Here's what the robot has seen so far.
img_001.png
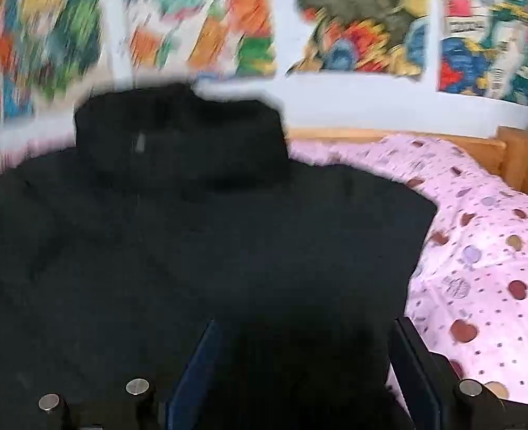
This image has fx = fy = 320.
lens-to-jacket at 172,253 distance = 265 mm
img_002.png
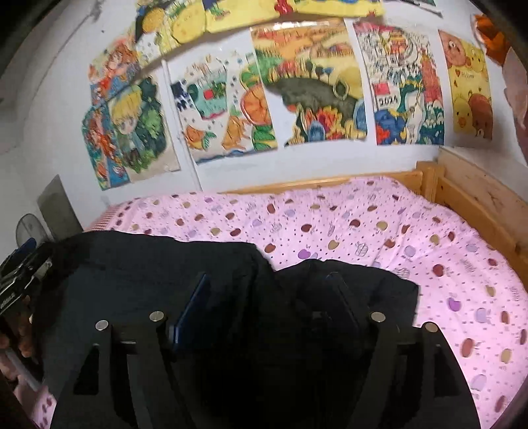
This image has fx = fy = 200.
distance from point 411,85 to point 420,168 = 242 mm
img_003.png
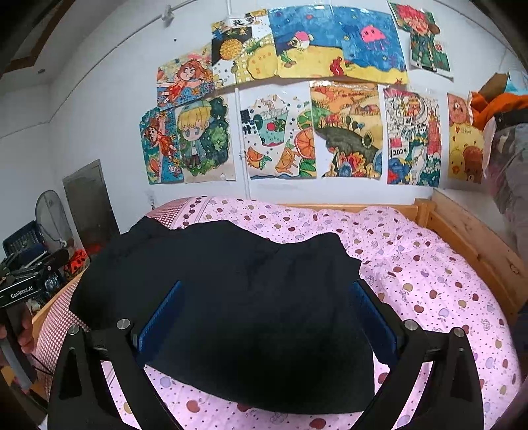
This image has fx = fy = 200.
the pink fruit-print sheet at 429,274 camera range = 290 mm
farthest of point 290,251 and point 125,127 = point 125,127
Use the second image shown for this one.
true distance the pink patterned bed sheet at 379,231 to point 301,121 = 361 mm
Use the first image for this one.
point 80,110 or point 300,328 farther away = point 80,110
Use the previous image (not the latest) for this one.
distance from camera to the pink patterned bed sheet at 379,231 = 266 mm
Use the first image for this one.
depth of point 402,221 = 202 mm
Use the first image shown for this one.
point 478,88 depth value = 447 mm
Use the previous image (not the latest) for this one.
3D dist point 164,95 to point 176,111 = 77 mm
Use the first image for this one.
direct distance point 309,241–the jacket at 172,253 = 121 mm
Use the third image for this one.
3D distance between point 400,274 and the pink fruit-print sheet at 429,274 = 66 mm
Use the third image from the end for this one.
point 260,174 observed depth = 297 mm
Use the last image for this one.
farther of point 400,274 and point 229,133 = point 229,133
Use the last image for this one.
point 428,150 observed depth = 561 mm
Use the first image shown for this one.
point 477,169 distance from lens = 308 mm
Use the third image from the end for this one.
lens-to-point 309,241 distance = 209 mm
